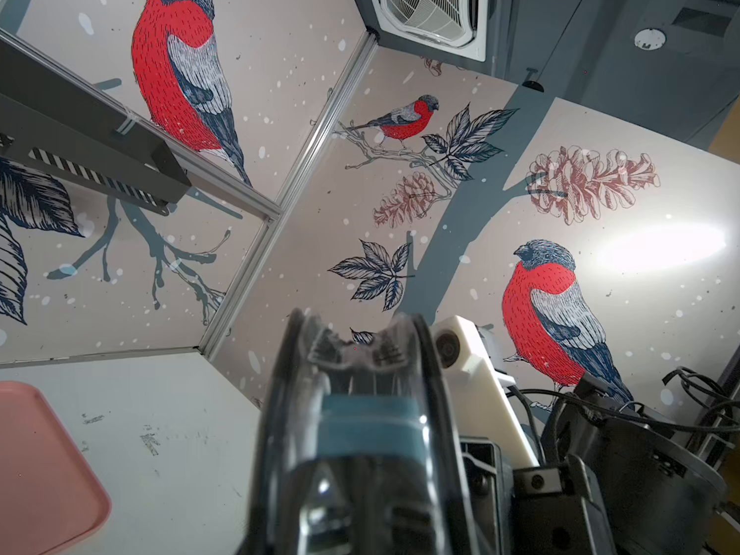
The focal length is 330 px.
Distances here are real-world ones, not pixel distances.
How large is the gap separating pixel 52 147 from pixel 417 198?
2.200ft

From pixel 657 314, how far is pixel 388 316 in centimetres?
53.3

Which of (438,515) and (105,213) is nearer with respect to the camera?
(438,515)

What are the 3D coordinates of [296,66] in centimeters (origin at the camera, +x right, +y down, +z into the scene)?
(-17.8, -47.1, 78.0)

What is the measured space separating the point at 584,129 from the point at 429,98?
0.358 meters

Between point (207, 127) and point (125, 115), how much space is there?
0.621 feet

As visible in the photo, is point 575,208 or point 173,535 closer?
point 173,535

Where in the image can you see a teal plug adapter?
[369, 431]

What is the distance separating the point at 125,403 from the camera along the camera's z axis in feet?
1.901

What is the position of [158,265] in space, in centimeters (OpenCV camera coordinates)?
(-46.6, -2.5, 71.4)

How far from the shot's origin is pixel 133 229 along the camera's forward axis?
2.083ft

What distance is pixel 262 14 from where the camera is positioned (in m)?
0.654

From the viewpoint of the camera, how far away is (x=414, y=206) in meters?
0.830

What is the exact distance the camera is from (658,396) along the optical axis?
0.654 metres

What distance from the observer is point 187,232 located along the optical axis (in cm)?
73.9

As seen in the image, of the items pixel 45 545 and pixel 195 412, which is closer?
pixel 45 545

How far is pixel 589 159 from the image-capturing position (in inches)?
28.52

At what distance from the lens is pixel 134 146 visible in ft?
1.691
